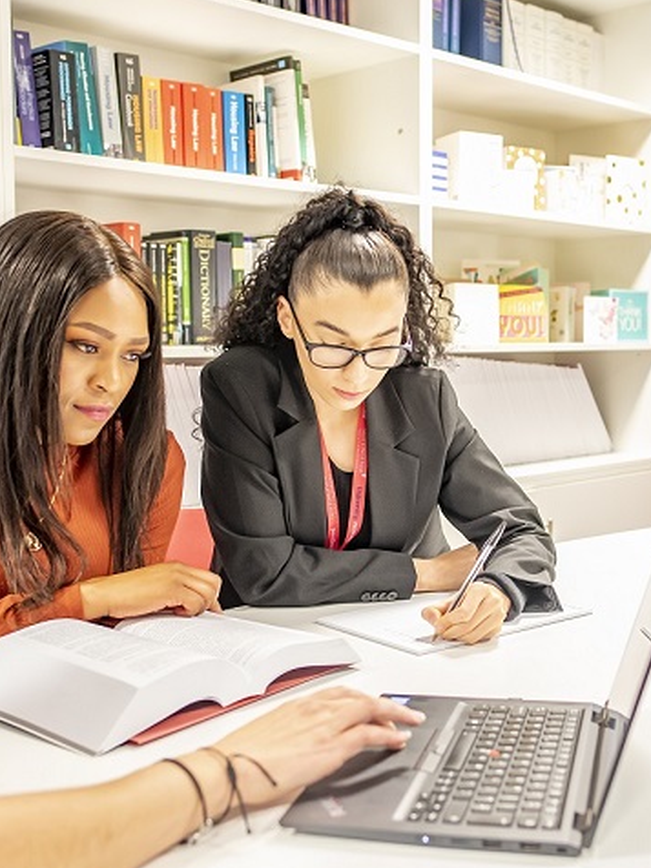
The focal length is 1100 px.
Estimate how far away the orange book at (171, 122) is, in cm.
299.0
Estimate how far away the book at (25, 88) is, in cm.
267.4
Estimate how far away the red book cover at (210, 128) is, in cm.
308.0
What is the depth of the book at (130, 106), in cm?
289.3
